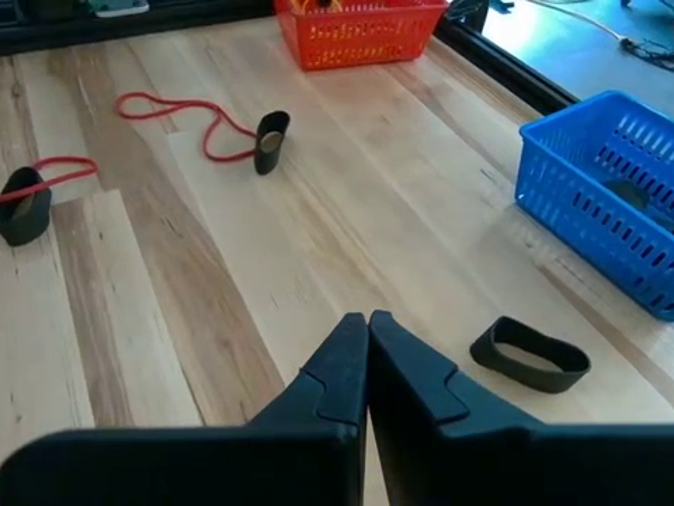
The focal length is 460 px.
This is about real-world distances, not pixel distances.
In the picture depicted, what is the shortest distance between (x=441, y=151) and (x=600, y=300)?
0.16 meters

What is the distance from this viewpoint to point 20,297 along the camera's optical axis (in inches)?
9.75

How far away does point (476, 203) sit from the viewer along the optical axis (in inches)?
13.08

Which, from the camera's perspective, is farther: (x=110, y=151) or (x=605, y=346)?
(x=110, y=151)

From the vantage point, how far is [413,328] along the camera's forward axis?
10.19 inches

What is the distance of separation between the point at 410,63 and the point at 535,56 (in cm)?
229.4

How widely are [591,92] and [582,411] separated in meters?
2.38

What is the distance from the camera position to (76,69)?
0.40 m

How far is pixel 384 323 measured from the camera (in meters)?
0.10

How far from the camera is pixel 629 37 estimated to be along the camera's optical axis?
8.636ft

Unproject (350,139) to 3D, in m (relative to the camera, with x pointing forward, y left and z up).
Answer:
(0.368, -0.010, 0.091)

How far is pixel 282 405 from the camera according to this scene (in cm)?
6.2

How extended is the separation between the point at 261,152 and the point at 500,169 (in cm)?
18.6

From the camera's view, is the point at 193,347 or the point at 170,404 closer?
the point at 170,404

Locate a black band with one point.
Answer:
(528, 353)

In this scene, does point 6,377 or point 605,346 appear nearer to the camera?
point 6,377

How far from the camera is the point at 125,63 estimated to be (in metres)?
0.42

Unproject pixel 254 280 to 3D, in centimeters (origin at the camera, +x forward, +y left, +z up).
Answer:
(27.1, 4.9, -1.6)
